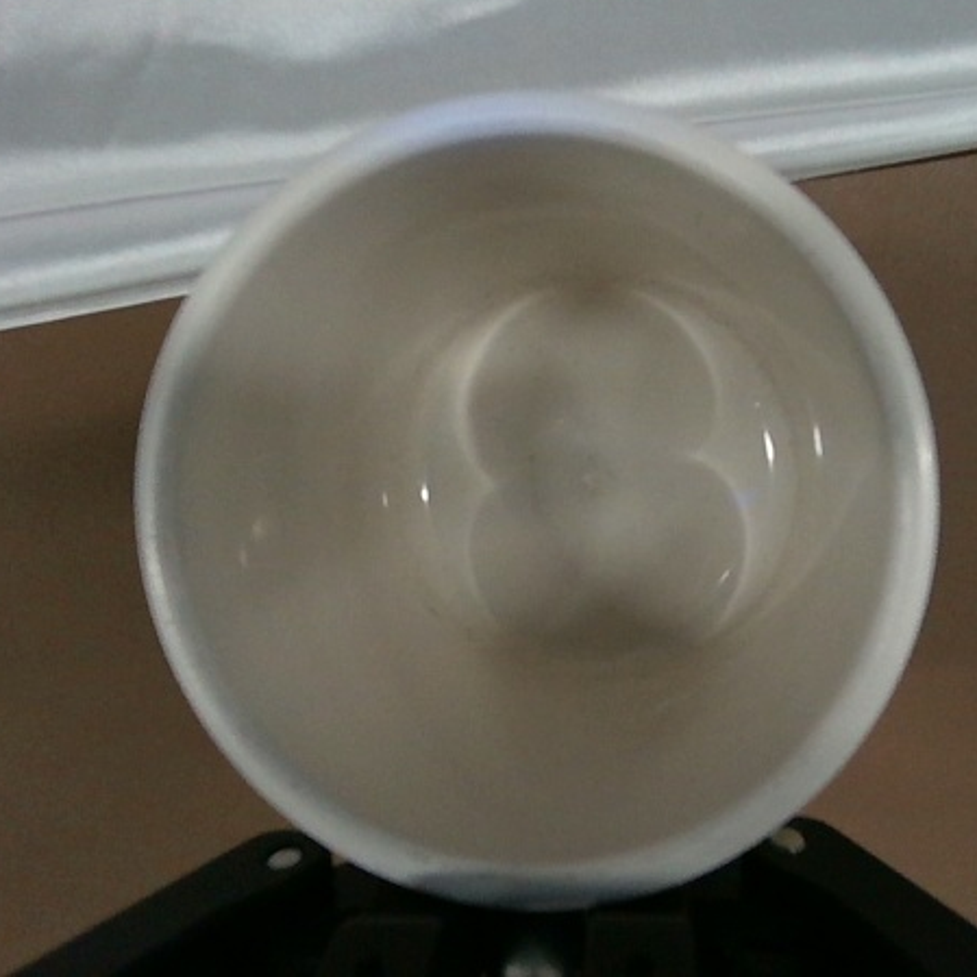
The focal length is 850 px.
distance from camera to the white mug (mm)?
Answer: about 189 mm
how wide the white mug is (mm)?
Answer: about 101 mm
